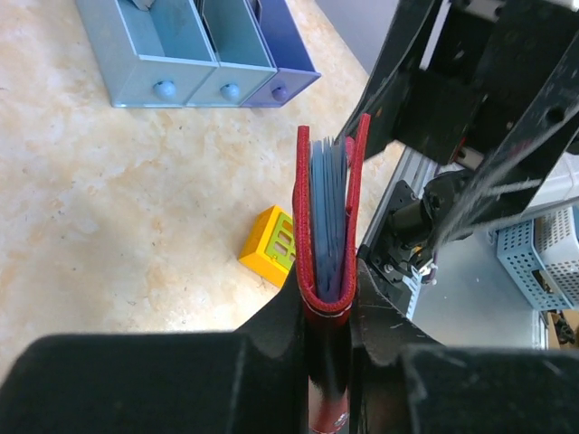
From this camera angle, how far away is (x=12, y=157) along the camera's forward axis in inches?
12.26

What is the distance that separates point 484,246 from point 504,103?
686mm

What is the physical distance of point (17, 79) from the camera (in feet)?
1.09

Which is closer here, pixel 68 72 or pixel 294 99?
pixel 68 72

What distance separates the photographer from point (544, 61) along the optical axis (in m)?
0.18

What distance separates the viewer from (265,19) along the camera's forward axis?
0.49 meters

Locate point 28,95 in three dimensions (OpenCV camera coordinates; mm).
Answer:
(-207, -97, 333)

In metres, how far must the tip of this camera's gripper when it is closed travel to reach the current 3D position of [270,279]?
0.28

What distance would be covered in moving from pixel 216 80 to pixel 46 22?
0.486ft

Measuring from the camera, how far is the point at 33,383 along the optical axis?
0.03m

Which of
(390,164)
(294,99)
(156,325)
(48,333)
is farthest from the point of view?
(390,164)

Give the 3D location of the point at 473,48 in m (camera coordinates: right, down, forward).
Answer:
(0.103, -0.095, 0.208)

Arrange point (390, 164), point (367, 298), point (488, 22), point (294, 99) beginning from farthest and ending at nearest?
point (390, 164) > point (294, 99) > point (488, 22) > point (367, 298)

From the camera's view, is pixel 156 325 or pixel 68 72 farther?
pixel 68 72

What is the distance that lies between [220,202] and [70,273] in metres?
0.15

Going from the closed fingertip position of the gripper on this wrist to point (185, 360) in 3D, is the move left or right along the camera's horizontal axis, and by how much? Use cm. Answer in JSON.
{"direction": "left", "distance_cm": 2.6}

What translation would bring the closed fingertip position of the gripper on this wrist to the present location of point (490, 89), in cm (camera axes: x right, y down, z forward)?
(9.3, -8.9, 5.3)

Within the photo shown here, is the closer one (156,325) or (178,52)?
(156,325)

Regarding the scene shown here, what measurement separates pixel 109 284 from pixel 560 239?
787mm

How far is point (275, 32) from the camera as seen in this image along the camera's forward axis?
0.49 meters

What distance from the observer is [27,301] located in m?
0.29

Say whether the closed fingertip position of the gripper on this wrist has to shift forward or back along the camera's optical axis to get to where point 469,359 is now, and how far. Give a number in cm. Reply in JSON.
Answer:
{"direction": "back", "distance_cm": 11.1}

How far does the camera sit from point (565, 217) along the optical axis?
0.74 m

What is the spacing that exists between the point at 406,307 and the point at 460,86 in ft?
1.33

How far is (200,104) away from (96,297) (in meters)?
0.23

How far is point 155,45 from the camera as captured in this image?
42.2cm

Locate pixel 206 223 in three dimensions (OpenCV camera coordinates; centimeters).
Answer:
(-8.1, 0.7, 39.8)
